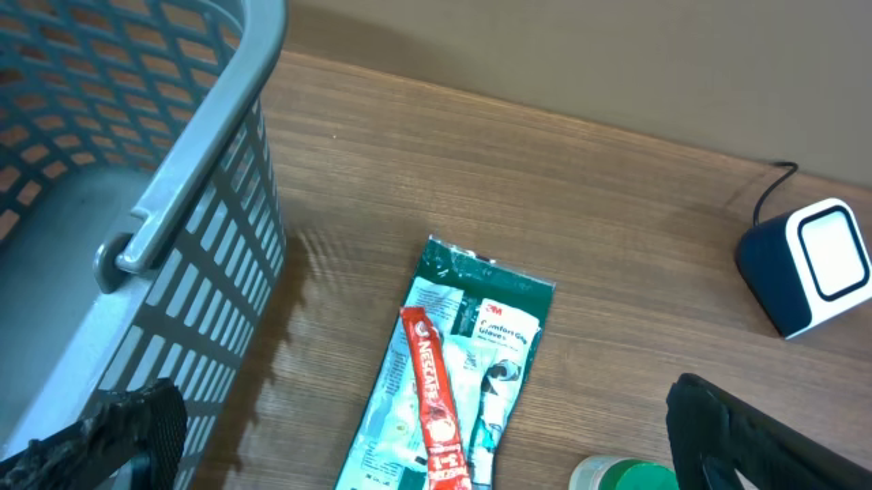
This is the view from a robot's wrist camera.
Prompt: What vertical correction in the tool frame aligns the tool tip with the grey basket @ <143, 232>?
Response: 8 mm up

Prompt: Is the target, the grey basket @ <143, 232>, left or right of where the fingers are?
[a] right
[b] left
Response: b

Prompt: how far left-right is the orange pack @ <446, 460> relative to the hand
Response: 7 mm to the right

Prompt: How much does the wrist need to advance for the fingertips to be even with the orange pack @ <446, 460>?
[a] 244 mm
[b] 166 mm
Response: b

Prompt: In the wrist cam, what up/down offset separates the end effector's pointing axis from the orange pack @ <446, 460>?
[a] 232 mm up
[b] 232 mm down
Response: b

Prompt: Along the gripper's forward direction, how far do the fingertips have left to the grey basket @ <143, 232>?
[a] 40 mm
[b] 72 mm
Response: b

